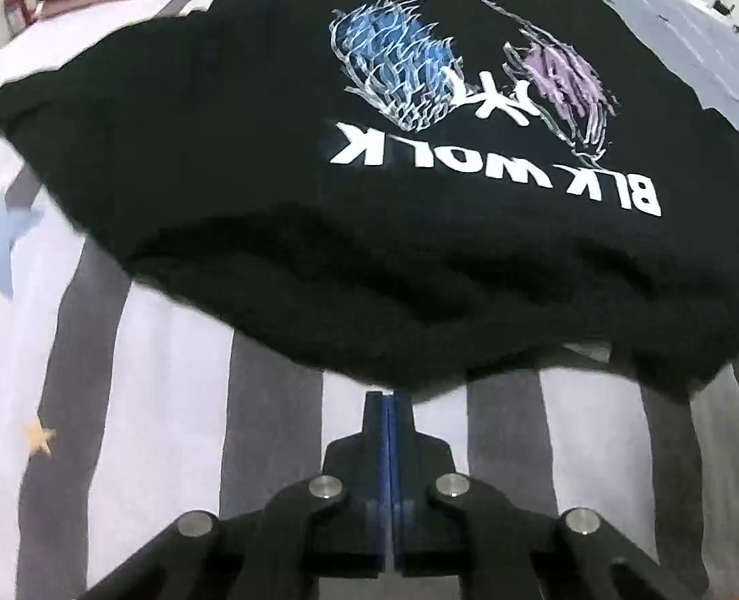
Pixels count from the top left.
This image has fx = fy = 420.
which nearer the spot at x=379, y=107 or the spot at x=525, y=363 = The spot at x=525, y=363
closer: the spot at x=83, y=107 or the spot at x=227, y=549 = The spot at x=227, y=549
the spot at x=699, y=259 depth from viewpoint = 219 mm
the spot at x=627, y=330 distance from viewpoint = 185 mm
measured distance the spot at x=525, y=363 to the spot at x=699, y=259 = 167 mm
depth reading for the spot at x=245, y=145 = 218 mm
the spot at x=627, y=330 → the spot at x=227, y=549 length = 201 mm
